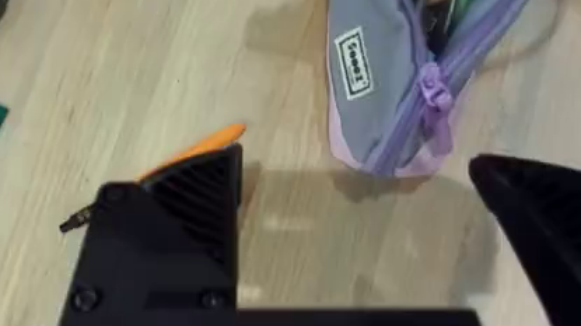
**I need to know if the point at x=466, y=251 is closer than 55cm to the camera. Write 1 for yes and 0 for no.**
1

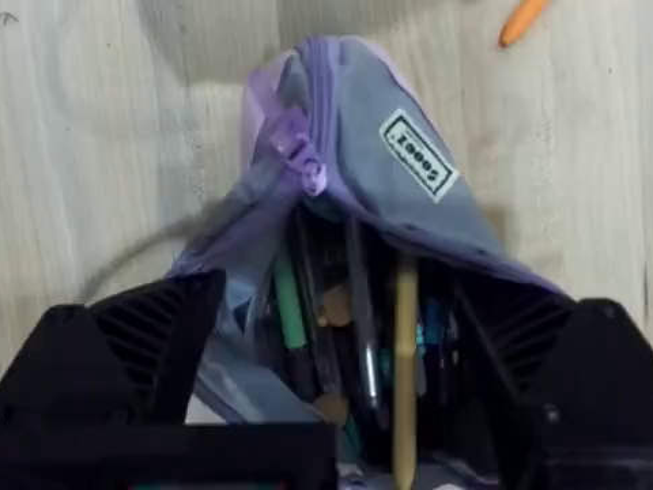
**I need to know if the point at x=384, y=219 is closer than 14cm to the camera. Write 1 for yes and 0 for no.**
0

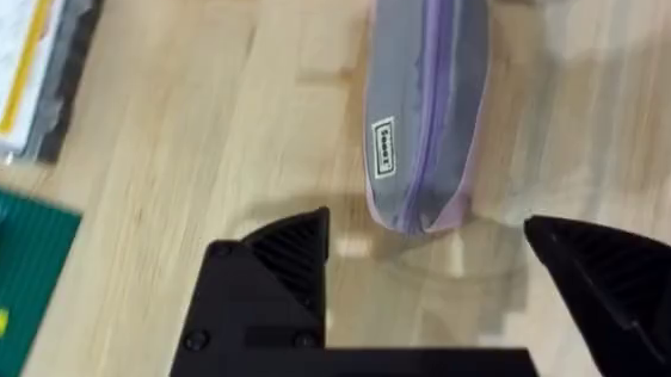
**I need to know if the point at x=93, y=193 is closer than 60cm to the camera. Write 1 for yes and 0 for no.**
1

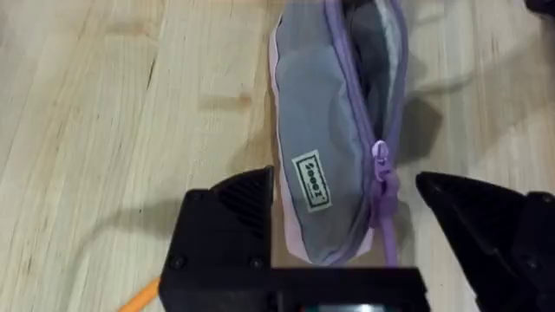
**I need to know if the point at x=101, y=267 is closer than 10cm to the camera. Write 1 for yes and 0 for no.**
0

